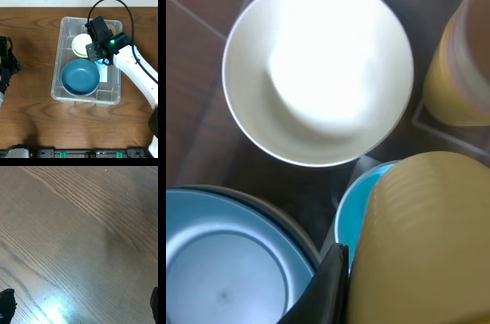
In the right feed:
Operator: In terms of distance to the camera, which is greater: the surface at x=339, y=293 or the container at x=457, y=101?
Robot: the container at x=457, y=101
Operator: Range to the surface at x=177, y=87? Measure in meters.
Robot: 0.265 m
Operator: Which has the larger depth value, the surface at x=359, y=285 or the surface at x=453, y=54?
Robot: the surface at x=453, y=54
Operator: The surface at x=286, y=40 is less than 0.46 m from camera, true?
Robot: yes
